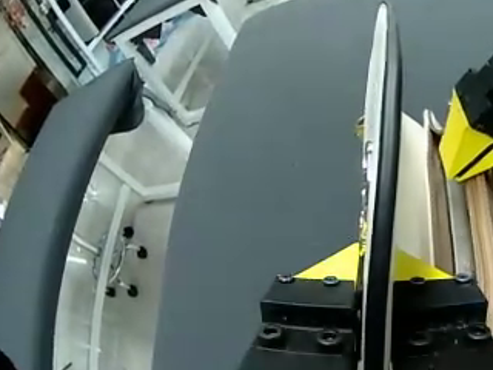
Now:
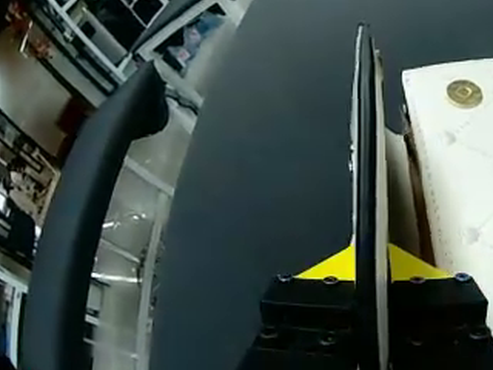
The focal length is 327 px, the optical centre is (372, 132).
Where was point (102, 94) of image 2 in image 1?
[69, 71]
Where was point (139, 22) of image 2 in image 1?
[113, 2]
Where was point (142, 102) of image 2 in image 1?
[122, 98]
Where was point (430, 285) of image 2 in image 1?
on the gripper
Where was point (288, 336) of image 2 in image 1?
on the gripper
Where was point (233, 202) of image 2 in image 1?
[240, 235]
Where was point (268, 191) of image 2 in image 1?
[275, 230]
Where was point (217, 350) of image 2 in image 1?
[231, 363]
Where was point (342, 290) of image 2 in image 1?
on the gripper
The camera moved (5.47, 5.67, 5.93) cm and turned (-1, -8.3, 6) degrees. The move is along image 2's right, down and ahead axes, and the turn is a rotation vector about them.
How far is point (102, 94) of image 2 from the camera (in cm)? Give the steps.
Match in image 1: (69, 71)
Lens distortion: too large to triangulate
Depth ~ 214.3 cm
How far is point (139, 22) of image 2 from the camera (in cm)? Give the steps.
Match in image 1: (113, 2)
Lens distortion: too large to triangulate
Depth ~ 293.5 cm
